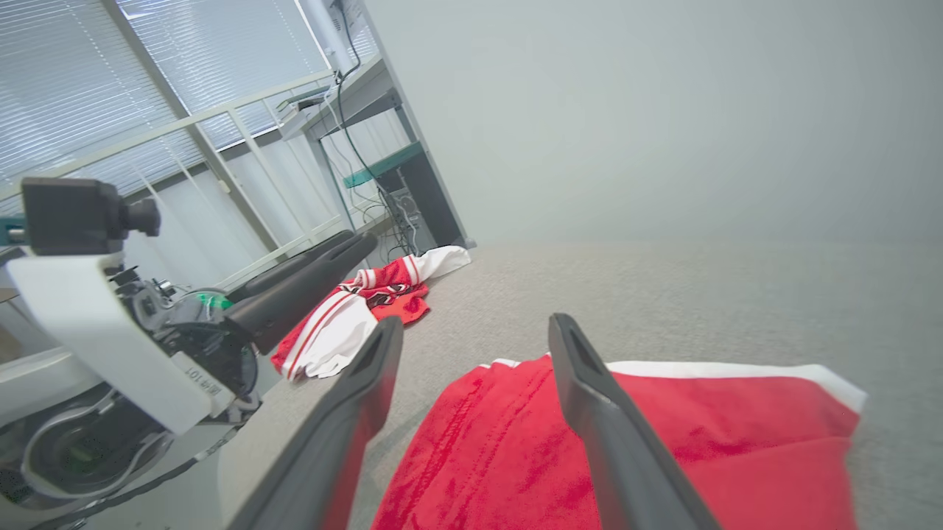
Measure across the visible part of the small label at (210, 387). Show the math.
True size ~ 3.0 cm
Endpoints: (186, 354), (225, 409)
Size in pixels = sqrt((225 - 186)**2 + (409 - 354)**2) = 67 px
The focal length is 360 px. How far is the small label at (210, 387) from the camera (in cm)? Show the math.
Distance from the camera = focal length * true size / size in pixels = 360 * 3.0 / 67 = 16.1 cm
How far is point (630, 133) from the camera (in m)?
0.611
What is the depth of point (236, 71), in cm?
225.7
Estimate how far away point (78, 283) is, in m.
0.134
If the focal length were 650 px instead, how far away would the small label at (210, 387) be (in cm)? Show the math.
Distance from the camera = focal length * true size / size in pixels = 650 * 3.0 / 67 = 29.1 cm
